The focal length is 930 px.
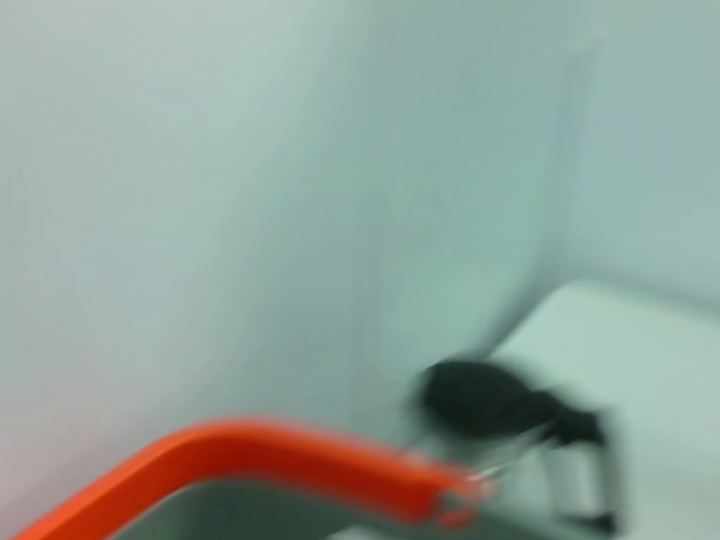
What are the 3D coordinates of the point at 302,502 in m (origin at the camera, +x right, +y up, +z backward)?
(-0.025, -0.103, -0.406)

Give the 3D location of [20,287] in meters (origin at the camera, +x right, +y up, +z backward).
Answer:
(-0.114, -0.006, -0.316)

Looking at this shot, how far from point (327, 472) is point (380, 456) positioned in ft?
0.084

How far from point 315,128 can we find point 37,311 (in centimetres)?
16.2

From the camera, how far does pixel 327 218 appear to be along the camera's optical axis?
0.464 m

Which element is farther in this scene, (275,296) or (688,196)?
(688,196)

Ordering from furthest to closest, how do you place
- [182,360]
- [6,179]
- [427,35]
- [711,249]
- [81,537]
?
[711,249] > [427,35] > [182,360] > [81,537] > [6,179]

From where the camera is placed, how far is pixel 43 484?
13.82 inches

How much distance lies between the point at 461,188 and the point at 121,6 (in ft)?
1.036

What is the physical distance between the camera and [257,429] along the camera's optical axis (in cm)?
39.9

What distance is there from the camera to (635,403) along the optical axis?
2.309 feet

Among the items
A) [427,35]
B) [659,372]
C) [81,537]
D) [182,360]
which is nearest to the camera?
[81,537]

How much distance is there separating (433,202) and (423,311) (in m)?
0.082

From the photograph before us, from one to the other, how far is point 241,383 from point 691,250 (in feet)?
1.797

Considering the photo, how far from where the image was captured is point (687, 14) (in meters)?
0.764

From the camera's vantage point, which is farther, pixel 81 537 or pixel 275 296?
pixel 275 296

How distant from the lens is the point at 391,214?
20.52 inches

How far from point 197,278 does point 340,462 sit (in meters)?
0.099

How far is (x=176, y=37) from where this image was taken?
1.121ft

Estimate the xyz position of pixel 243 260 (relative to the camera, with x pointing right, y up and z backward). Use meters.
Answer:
(-0.052, 0.004, -0.415)

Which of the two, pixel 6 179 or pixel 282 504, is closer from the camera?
pixel 6 179

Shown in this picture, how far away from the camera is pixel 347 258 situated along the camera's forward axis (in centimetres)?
49.2

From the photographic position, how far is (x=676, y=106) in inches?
31.52
